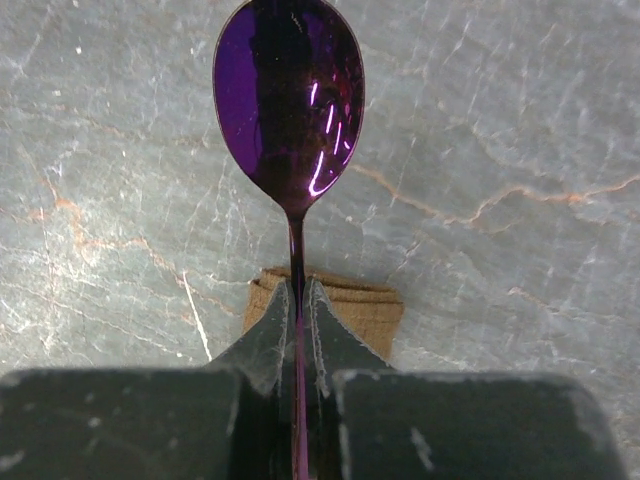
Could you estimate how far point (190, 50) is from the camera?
24.5cm
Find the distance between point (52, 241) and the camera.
24.5cm
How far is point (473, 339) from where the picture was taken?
26.8cm
